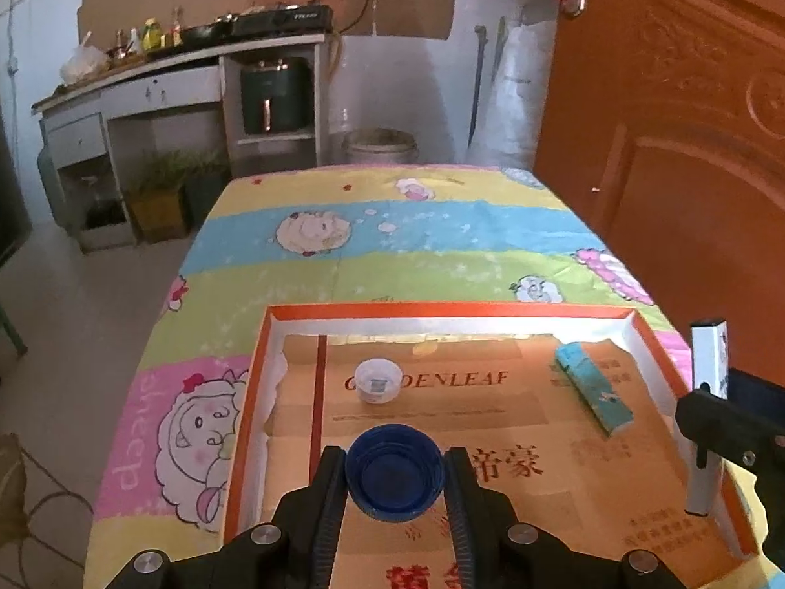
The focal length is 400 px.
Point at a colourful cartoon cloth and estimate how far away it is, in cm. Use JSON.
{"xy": [338, 231], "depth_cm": 42.1}
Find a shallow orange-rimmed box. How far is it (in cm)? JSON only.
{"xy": [618, 324], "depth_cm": 30.6}
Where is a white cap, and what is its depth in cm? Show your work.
Pixel: (378, 377)
Edges: (355, 381), (401, 381)
Size in the image = 401 - 355 = 46 px
True size ≈ 3.0 cm
Distance from the camera = focal length · true size / size in the image = 400 · 3.0 / 46 = 26.1 cm
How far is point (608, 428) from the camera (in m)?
0.241
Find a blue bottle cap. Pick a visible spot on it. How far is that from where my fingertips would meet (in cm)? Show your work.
Where the fingertips would meet: pixel (398, 458), depth ≈ 13.1 cm
Blue bottle cap: pixel (396, 473), depth ≈ 11.5 cm
Ahead = object depth - fingertip depth = 11.5 - 13.1 = -1.6 cm
Right of the fingertips ≈ -0.1 cm
Down from the fingertips ≈ 0.1 cm
Straight-line distance = √(ahead² + right² + down²) = √((-1.6)² + (-0.1)² + 0.1²) = 1.6 cm
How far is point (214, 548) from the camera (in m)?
0.183
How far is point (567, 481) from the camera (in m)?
0.219
